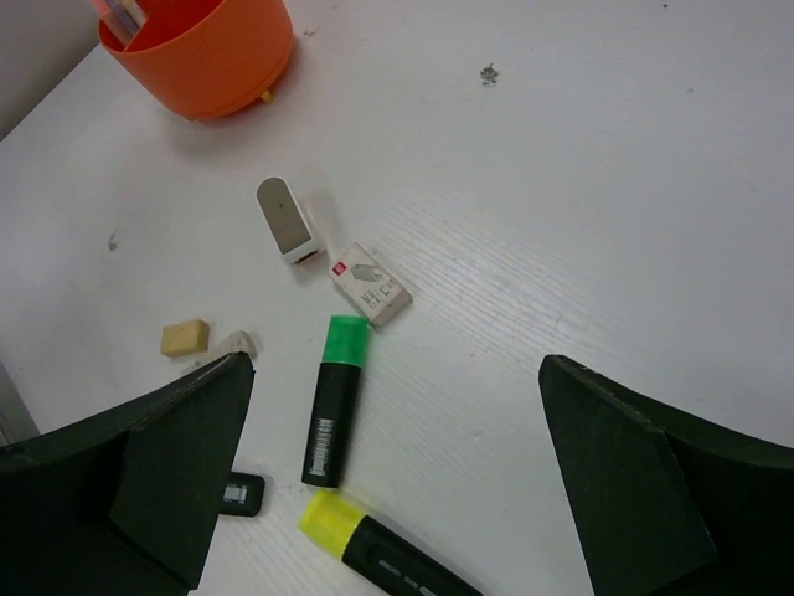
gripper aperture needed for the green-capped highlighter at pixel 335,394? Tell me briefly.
Around 26 millimeters across.
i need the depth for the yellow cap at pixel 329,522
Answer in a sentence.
It's roughly 267 millimeters from the lens.
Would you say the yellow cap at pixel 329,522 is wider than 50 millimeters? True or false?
false
